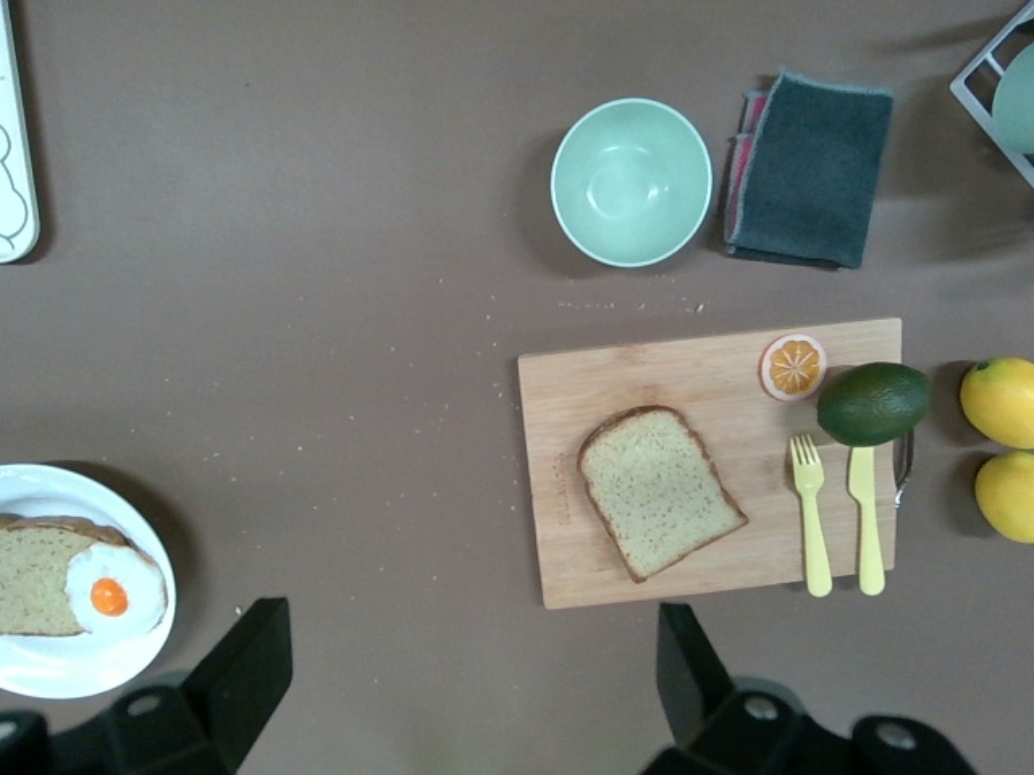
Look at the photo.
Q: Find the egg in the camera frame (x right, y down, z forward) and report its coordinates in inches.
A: (-13.8, 6.6, 21.0)
